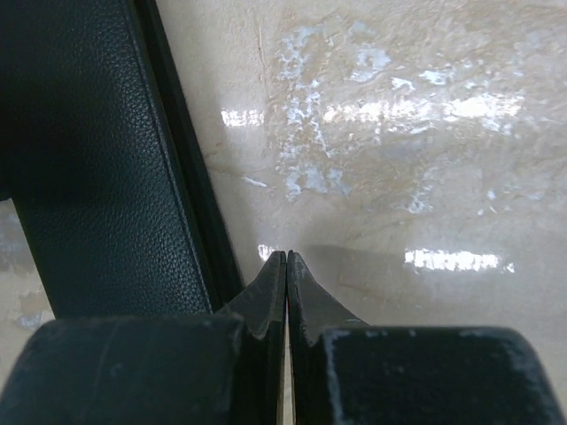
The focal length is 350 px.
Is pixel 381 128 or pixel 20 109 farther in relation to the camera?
pixel 20 109

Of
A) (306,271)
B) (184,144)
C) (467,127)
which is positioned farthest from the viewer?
(184,144)

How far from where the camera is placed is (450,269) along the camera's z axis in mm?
151

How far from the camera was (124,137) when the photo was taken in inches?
6.15

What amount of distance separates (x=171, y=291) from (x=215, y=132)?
0.078m

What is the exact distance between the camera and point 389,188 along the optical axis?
0.151 metres

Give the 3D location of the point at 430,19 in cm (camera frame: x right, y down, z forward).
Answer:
(5.5, -7.9, 13.6)

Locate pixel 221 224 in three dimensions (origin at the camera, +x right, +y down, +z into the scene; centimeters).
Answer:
(-3.4, 0.3, 17.1)

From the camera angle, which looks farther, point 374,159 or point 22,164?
point 22,164

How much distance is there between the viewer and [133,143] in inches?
6.11

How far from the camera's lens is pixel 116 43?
150mm

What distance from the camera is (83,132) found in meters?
0.162

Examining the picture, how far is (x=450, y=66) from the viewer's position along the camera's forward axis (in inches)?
5.42

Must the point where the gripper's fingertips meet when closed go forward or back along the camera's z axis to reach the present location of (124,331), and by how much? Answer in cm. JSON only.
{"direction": "back", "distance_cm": 11.6}

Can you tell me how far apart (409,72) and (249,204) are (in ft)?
0.297

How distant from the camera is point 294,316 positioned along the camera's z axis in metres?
0.082

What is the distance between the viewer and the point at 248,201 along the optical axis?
168mm

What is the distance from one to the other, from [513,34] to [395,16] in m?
0.045

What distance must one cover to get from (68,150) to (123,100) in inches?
1.60

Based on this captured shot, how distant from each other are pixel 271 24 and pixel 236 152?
0.058 m

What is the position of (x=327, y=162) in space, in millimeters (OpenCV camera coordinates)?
(16, -25, 156)

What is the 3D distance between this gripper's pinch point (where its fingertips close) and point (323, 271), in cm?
2.4

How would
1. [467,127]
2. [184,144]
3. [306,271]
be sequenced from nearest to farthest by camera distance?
[306,271] → [467,127] → [184,144]

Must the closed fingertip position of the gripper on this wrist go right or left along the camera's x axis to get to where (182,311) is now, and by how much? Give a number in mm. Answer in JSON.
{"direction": "left", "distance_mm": 49}

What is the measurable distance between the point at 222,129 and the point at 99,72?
0.059 m

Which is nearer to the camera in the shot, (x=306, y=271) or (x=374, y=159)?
(x=306, y=271)

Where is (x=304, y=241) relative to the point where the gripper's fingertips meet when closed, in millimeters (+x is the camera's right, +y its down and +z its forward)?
(8, -7, 16)
